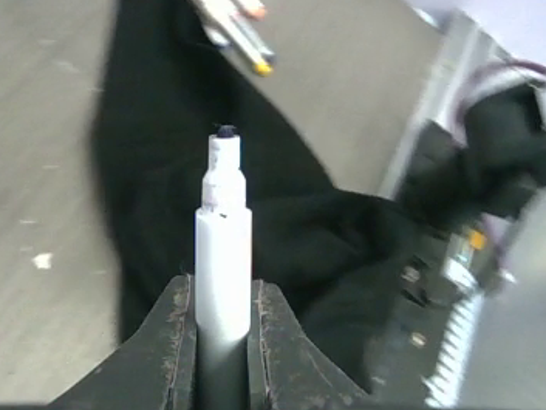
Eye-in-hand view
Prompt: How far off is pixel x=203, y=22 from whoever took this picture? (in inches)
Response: That's 21.1 in.

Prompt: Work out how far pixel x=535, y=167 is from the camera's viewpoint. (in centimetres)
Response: Close to 49.6 cm.

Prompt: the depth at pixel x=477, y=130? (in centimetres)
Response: Roughly 52.9 cm from the viewpoint.

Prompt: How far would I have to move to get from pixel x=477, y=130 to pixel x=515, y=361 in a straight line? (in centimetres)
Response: I get 21.8 cm.

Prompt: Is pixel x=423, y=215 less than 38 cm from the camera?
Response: No.

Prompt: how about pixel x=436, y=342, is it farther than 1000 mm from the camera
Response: No.

